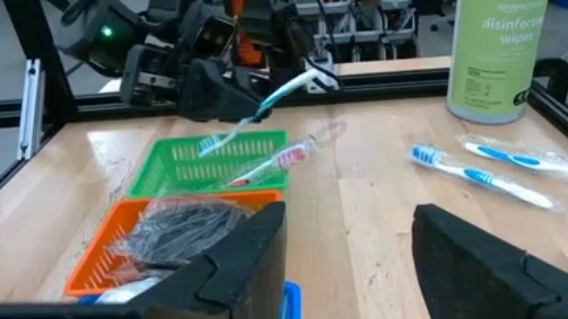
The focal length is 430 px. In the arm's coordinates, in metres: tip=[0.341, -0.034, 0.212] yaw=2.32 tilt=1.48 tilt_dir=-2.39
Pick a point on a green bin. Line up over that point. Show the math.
Green bin: at (229, 151)
Spot straight below the gripper: below the picture
Error right in the picture ≈ -0.111 m
Error up in the picture ≈ 0.360 m
Picture right, in the arm's axes = (cos(yaw), sin(yaw)) = (cos(2.32), sin(2.32)) = (-0.681, 0.732)
Picture up, in the arm's axes = (-sin(yaw), cos(yaw)) = (-0.732, -0.681)
Move = error right × picture right + error up × picture up = -0.111 × (-0.681, 0.732) + 0.360 × (-0.732, -0.681) = (-0.188, -0.326) m
New position = tip + move = (0.341, -0.034) + (-0.188, -0.326) = (0.153, -0.360) m
Length of the move = √((-0.188)² + (-0.326)²) = 0.376 m
Lined up already (within 0.02 m)? 0.376 ≥ 0.02, so no
